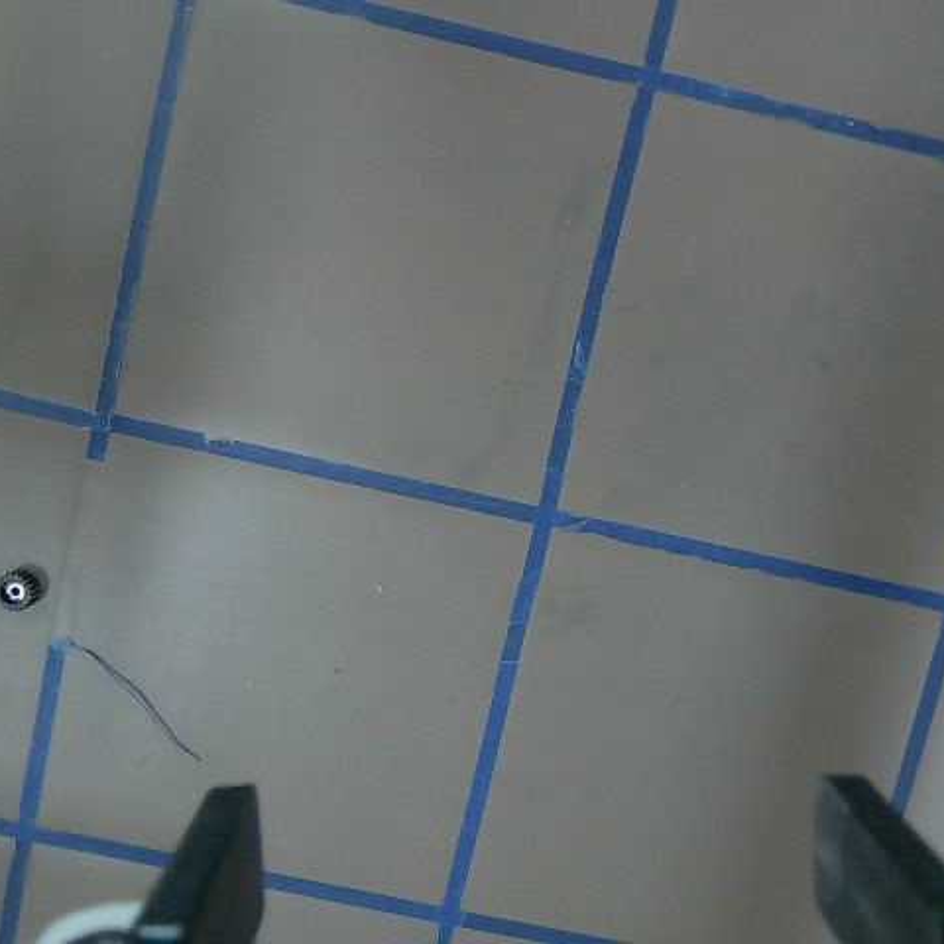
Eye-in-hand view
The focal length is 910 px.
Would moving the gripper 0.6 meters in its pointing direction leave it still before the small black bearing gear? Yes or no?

No.

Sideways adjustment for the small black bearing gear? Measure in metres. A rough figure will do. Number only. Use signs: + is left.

0.26

